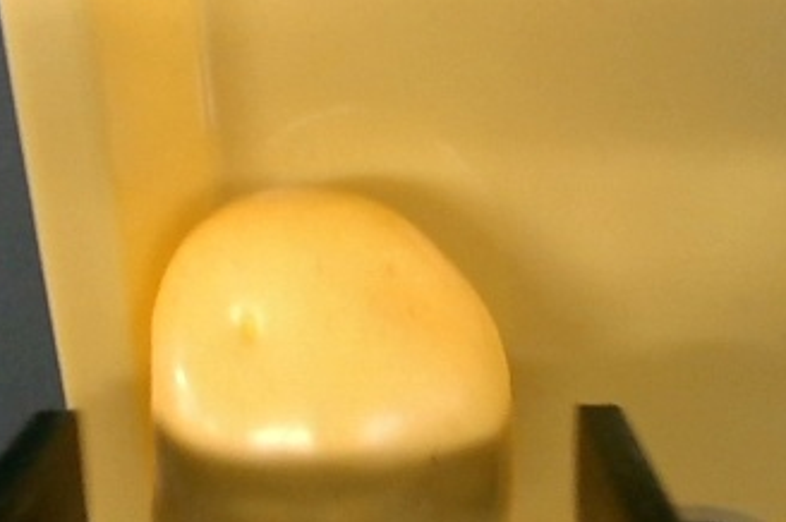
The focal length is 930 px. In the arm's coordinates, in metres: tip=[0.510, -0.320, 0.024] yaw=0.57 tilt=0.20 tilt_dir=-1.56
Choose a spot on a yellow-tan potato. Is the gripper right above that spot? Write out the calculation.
Yellow-tan potato: pixel (329, 353)
Spot straight below the gripper: (332, 476)
Error right in the image ≈ 0.003 m
Error up in the image ≈ 0.031 m
Image right, in the arm's axes = (cos(yaw), sin(yaw)) = (cos(0.57), sin(0.57)) = (0.842, 0.540)
Image up, in the arm's axes = (-sin(yaw), cos(yaw)) = (-0.540, 0.842)
Move = error right · image right + error up · image up = 0.003 · (0.842, 0.540) + 0.031 · (-0.540, 0.842) = (-0.014, 0.028) m
Goal = tip + move = (0.510, -0.320) + (-0.014, 0.028) = (0.496, -0.292) m
Length of the move = √((-0.014)² + 0.028²) = 0.031 m
Lined up (within 0.02 m)? 0.031 ≥ 0.02, so no
